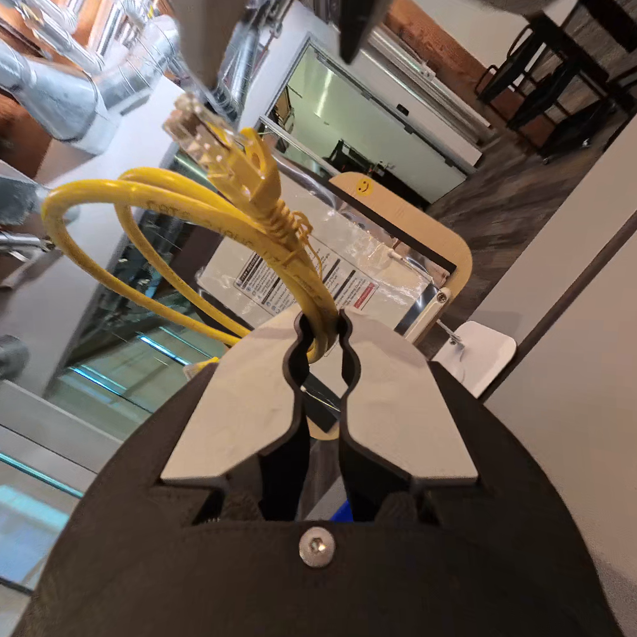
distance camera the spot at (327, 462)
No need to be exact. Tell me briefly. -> 9 feet.
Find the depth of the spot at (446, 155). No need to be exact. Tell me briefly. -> Roughly 13 feet.
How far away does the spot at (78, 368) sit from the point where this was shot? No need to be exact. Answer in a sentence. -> That's 13 feet.
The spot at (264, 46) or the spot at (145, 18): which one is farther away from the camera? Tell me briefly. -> The spot at (264, 46).
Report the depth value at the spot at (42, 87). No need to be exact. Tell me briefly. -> Roughly 6 feet.
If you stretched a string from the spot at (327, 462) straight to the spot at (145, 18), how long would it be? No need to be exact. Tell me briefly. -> roughly 11 feet
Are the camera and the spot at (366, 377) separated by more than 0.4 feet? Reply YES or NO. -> NO
